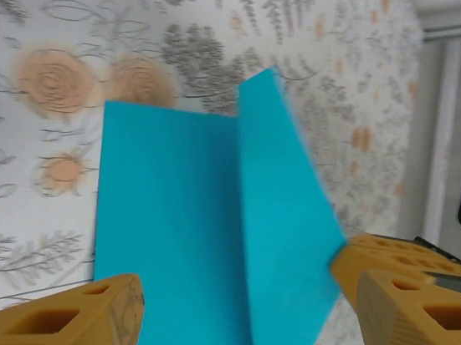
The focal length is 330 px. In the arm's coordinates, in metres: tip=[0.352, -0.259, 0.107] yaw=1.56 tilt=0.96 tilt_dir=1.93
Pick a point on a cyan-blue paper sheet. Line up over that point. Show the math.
Cyan-blue paper sheet: pixel (215, 210)
Going straight down, the gripper lands at: (83, 225)
Offset right in the image ≈ 0.062 m
Offset up in the image ≈ -0.003 m
Image right, in the arm's axes = (cos(yaw), sin(yaw)) = (cos(1.56), sin(1.56)) = (0.011, 1.000)
Image up, in the arm's axes = (-sin(yaw), cos(yaw)) = (-1.000, 0.011)
Move = offset right × image right + offset up × image up = 0.062 × (0.011, 1.000) + (-0.003) × (-1.000, 0.011) = (0.004, 0.062) m
Goal = tip + move = (0.352, -0.259) + (0.004, 0.062) = (0.356, -0.197) m
Length of the move = √(0.004² + 0.062²) = 0.062 m
Already lined up (within 0.02 m)? 0.062 ≥ 0.02, so no
